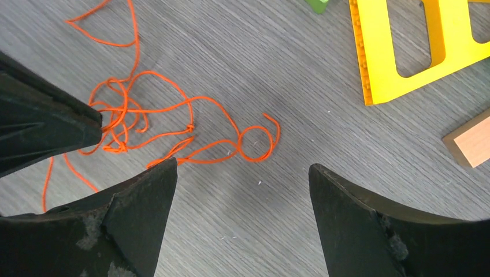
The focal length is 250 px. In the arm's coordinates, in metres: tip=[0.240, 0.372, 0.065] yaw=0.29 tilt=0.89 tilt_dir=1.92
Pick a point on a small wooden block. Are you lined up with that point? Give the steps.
Small wooden block: at (467, 141)
Spot straight below the gripper: (247, 160)
Offset right in the picture ≈ 0.159 m
Offset up in the picture ≈ 0.015 m
Picture right, in the arm's axes = (cos(yaw), sin(yaw)) = (cos(0.29), sin(0.29)) = (0.958, 0.286)
Picture up, in the arm's axes = (-sin(yaw), cos(yaw)) = (-0.286, 0.958)
Move = offset right * picture right + offset up * picture up = 0.159 * (0.958, 0.286) + 0.015 * (-0.286, 0.958) = (0.148, 0.060) m
Goal = tip + move = (0.240, 0.372) + (0.148, 0.060) = (0.388, 0.432) m
Length of the move = sqrt(0.148^2 + 0.060^2) = 0.160 m
Lined up (within 0.02 m)? 0.160 >= 0.02, so no
